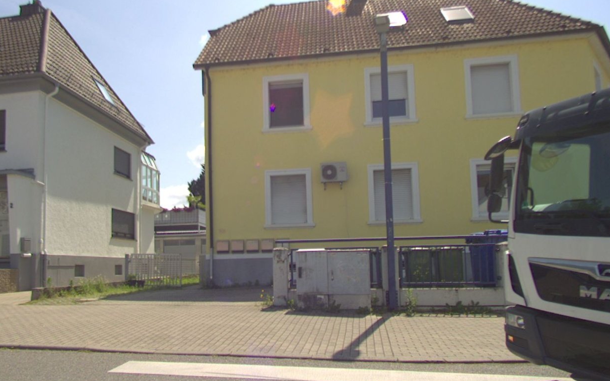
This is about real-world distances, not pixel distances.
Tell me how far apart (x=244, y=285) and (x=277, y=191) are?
3.12 metres

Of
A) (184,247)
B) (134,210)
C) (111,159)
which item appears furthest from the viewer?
(184,247)

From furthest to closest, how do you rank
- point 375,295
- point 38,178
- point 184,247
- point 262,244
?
point 184,247 → point 38,178 → point 262,244 → point 375,295

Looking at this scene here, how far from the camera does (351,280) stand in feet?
31.2

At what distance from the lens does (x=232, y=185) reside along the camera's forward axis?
1590 centimetres

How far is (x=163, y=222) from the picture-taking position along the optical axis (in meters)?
39.5

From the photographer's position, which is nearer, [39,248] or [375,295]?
[375,295]

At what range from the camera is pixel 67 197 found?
18.3 m

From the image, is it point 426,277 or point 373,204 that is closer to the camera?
point 426,277

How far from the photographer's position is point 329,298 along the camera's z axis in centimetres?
948

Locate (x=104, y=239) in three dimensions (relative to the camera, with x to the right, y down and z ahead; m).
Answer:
(-8.91, 2.09, 21.07)

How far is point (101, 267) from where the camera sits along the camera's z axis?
20467 millimetres

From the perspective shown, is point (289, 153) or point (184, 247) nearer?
point (289, 153)

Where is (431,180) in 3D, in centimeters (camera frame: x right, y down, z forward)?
(375, -27, 1563)

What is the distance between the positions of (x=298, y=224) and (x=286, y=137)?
2.77 metres

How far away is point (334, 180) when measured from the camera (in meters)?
15.3

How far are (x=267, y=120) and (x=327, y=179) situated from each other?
111 inches

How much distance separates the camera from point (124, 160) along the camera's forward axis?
23.9 m

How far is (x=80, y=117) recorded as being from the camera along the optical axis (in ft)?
64.6

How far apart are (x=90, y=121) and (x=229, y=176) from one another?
27.4 ft

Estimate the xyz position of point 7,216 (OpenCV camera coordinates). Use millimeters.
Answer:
(-9996, 796, 15541)

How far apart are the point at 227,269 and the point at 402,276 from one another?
715 cm

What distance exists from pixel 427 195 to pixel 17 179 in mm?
13272
